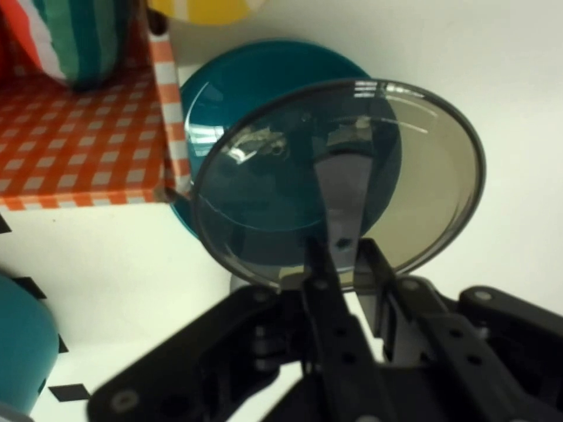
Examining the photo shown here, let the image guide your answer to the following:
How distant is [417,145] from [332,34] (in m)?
0.074

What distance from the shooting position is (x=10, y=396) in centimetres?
21.8

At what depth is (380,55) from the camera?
201 millimetres

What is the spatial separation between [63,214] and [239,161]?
0.143m

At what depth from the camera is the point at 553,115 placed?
22.0 cm

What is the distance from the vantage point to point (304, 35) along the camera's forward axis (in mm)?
195

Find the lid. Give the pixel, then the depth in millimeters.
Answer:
[426, 176], 162 millimeters

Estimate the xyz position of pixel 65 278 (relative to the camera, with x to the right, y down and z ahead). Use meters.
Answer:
(-0.135, 0.042, 0.262)

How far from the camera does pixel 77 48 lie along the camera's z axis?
5.87 inches

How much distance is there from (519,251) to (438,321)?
0.620 feet

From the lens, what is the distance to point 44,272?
25.9cm

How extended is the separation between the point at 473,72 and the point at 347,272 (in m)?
0.115

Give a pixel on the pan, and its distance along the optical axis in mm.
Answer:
(281, 61), 184 mm

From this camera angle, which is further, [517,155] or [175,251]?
[175,251]

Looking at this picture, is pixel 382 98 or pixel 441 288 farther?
pixel 441 288

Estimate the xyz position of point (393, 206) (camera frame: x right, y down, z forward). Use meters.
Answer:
(0.043, -0.002, 0.169)

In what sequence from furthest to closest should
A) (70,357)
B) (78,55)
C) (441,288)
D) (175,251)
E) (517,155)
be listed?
(70,357), (441,288), (175,251), (517,155), (78,55)

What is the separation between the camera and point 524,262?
0.267m

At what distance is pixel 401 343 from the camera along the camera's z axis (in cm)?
11.8
